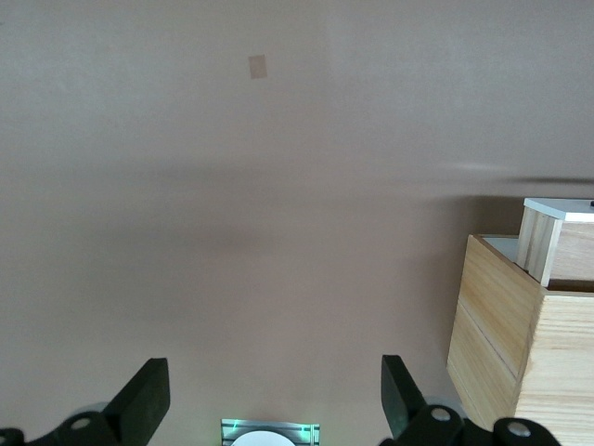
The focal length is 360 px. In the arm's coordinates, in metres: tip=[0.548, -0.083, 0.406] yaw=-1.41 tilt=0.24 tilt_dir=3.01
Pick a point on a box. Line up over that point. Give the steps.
Box: at (501, 324)
Spot straight below the gripper: (311, 184)
Gap right in the picture ~ 0.245 m
Gap up in the picture ~ -0.152 m
Picture right, in the arm's axes = (cos(yaw), sin(yaw)) = (cos(-1.41), sin(-1.41)) = (0.160, -0.987)
Picture up, in the arm's axes = (-sin(yaw), cos(yaw)) = (0.987, 0.160)
Move = gap right * picture right + gap up * picture up = 0.245 * (0.160, -0.987) + (-0.152) * (0.987, 0.160) = (-0.111, -0.266) m
Goal = tip + move = (0.548, -0.083) + (-0.111, -0.266) = (0.437, -0.349) m
Length of the move = sqrt((-0.111)**2 + (-0.266)**2) = 0.288 m
Lined up before moving (within 0.02 m)? 0.288 >= 0.02, so no
